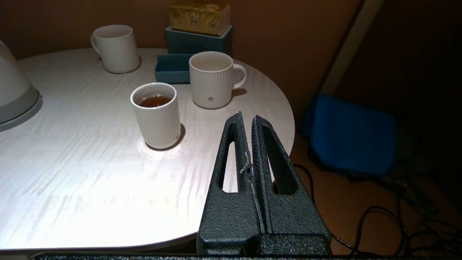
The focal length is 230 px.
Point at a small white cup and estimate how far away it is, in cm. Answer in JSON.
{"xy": [157, 118], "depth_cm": 37.5}
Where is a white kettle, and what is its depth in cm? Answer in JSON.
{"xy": [20, 96], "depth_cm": 46.3}
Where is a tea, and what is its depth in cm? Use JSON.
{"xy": [153, 101], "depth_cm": 39.0}
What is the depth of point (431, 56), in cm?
69.5
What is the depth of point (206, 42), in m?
0.609
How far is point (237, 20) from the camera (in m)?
0.706
